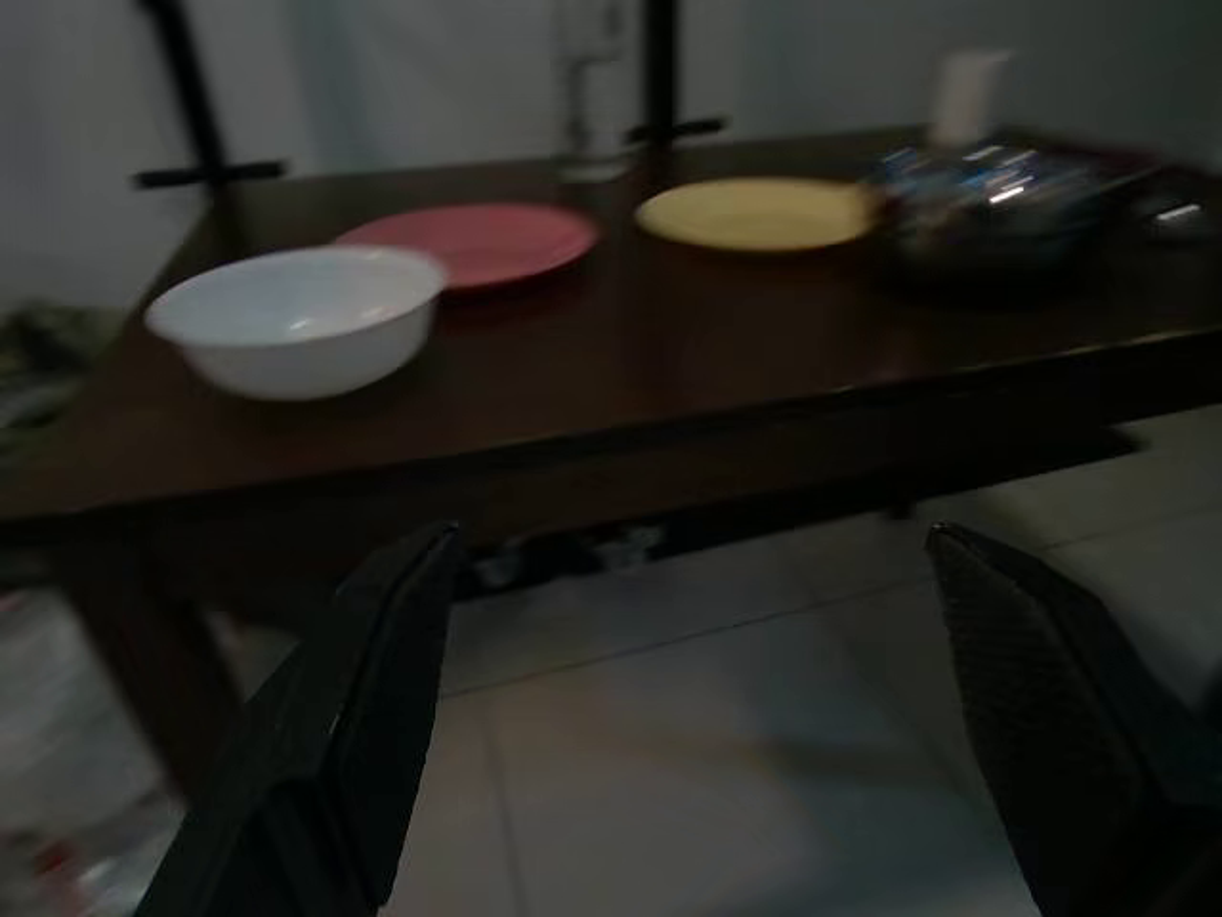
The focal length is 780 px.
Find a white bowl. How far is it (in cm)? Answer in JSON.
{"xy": [291, 314], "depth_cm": 47.8}
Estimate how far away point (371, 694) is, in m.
0.074
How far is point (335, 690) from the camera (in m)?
0.073
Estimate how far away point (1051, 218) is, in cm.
47.8
